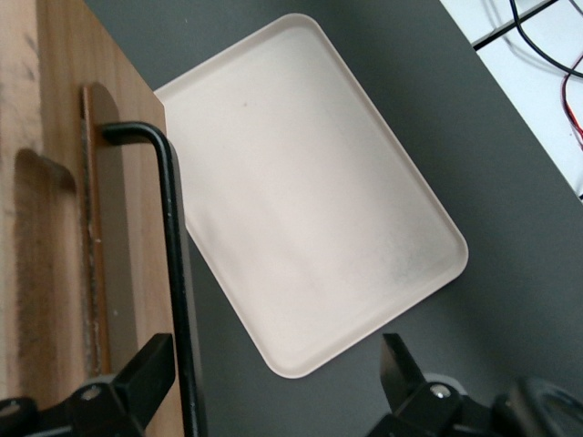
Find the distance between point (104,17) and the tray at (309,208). ~14.0 inches
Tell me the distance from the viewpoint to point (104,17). ~17.3 inches
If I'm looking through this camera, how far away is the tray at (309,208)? ~16.4 inches
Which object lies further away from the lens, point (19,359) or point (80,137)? point (80,137)
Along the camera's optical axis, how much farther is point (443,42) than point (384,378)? ~11.7 inches
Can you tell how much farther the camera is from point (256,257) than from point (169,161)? ~10.1 inches
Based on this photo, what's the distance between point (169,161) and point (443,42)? ~16.1 inches
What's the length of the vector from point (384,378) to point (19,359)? ~4.8 inches
